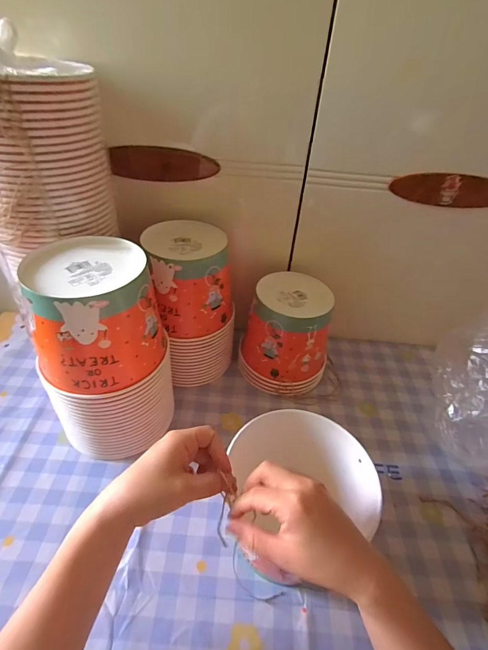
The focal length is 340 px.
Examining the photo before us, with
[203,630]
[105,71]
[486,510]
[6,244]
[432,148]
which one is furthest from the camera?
[432,148]

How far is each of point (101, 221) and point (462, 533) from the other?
63.6cm

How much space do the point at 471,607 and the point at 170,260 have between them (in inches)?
22.09

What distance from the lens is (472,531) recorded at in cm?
45.1

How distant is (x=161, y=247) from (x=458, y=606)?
0.582 metres

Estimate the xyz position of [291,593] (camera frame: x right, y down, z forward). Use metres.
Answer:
(0.054, 0.307, 0.393)

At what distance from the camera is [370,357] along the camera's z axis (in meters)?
0.694

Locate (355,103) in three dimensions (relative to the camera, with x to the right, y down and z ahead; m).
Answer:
(0.237, -0.470, 0.730)

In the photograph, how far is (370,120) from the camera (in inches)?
28.75

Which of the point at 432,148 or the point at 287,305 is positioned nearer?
the point at 287,305

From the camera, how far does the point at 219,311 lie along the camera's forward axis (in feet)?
1.784

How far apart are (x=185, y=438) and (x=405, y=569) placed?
332 mm

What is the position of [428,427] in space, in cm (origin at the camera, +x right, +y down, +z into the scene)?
(30.7, 17.1, 57.4)

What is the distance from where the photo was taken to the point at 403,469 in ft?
1.698

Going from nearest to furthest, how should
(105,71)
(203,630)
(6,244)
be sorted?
(203,630) < (6,244) < (105,71)

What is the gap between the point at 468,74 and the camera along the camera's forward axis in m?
0.617

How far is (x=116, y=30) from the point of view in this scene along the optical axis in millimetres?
544

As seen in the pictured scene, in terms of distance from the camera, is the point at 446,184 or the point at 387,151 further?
the point at 387,151

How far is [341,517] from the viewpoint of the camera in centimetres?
27.3

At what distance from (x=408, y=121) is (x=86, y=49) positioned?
0.603 meters

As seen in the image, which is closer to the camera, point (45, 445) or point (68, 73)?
point (68, 73)

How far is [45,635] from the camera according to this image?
26.0 cm

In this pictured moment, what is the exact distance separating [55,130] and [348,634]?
631 mm
